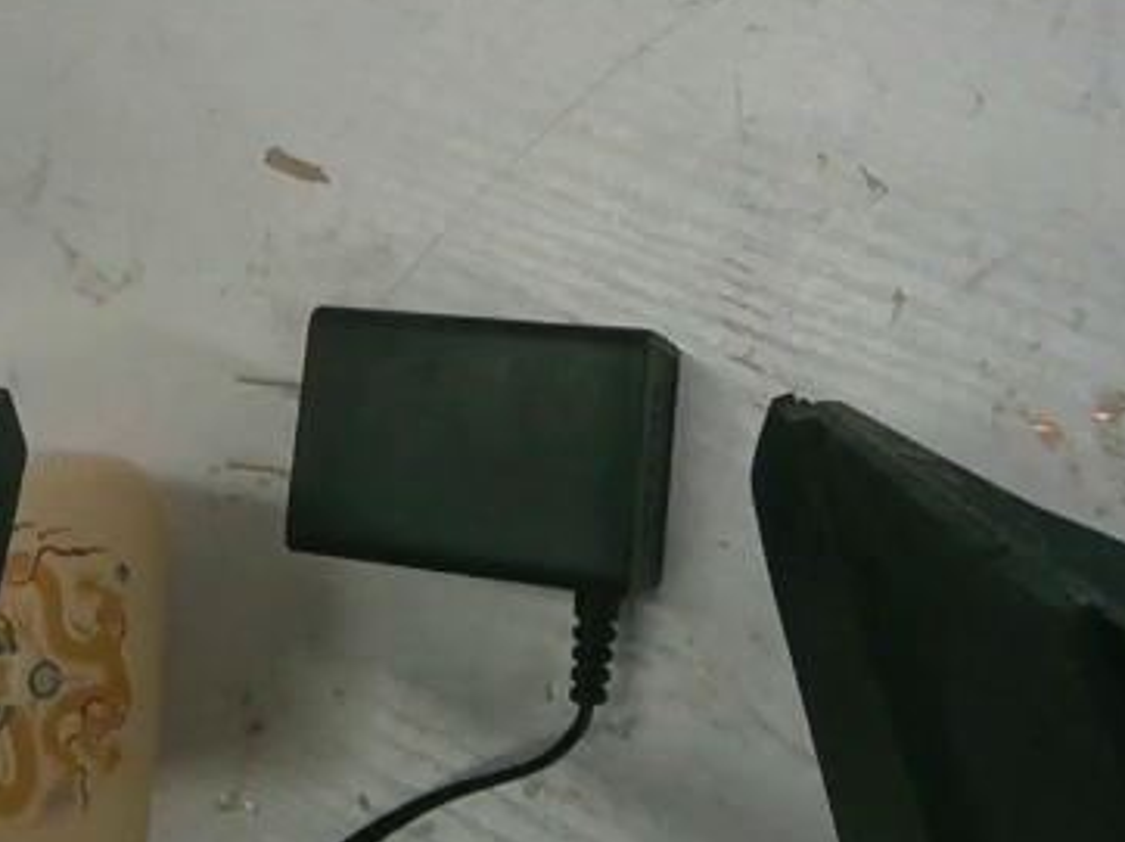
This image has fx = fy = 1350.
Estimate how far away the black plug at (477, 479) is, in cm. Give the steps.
Physical size ≈ 3.4 cm
Edge pixels: (469, 576), (492, 319)
Apparent size = sqrt((492 - 469)^2 + (576 - 319)^2) = 258 px
Distance from the camera = focal length * physical size / apparent size = 1350 * 3.4 / 258 = 17.8 cm
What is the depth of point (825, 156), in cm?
19.5
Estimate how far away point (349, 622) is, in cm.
20.7
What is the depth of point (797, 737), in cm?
18.3
